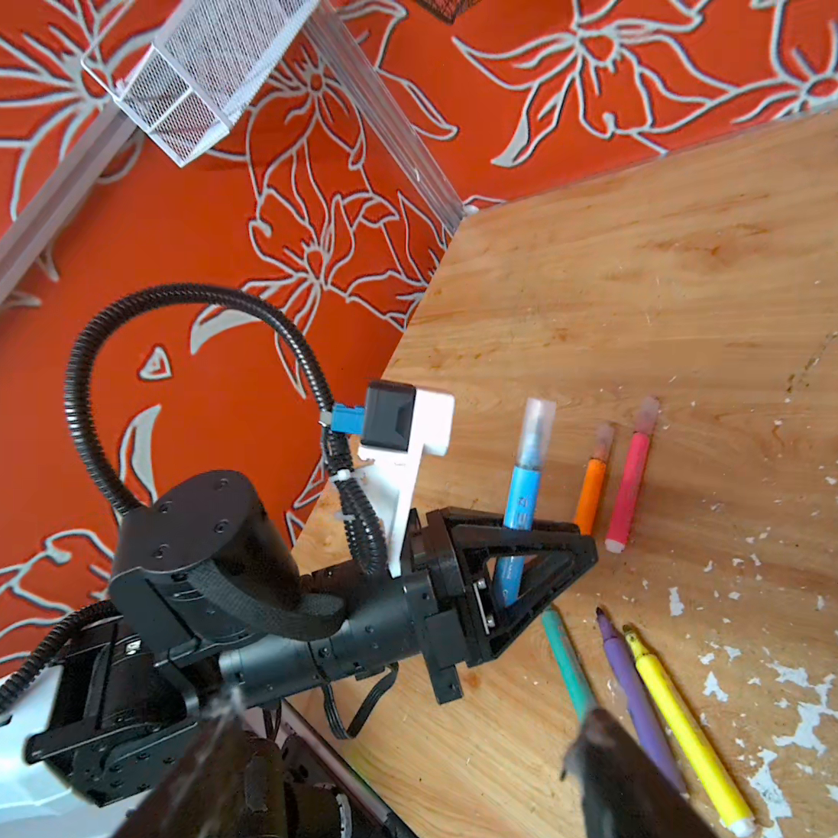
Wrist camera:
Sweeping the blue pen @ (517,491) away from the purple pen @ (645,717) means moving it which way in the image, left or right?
Left.
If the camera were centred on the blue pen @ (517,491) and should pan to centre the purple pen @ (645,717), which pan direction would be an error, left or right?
Left.
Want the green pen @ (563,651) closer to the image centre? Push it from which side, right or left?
Right.
